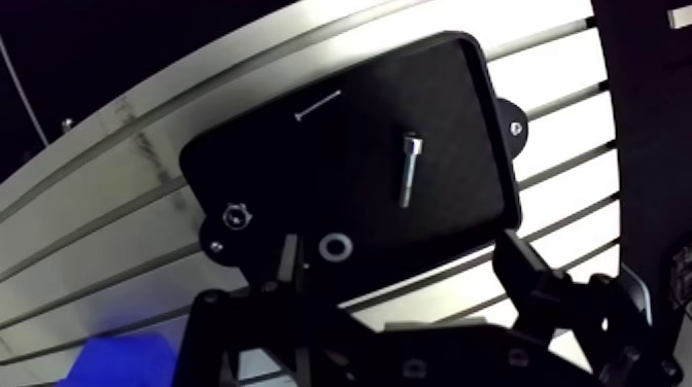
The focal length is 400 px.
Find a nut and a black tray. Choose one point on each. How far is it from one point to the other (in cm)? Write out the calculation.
Nut: at (238, 214), depth ≈ 26.0 cm
Black tray: at (454, 112), depth ≈ 24.1 cm
Difference across the image ≈ 15.6 cm
Depth difference = 26.0 − 24.1 = 1.9 cm
Distance = √(difference across the image² + depth difference²) = √(15.6² + 1.9²) = 15.7 cm
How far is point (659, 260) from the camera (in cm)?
143.0
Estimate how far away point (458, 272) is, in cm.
30.1
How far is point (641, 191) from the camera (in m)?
1.279
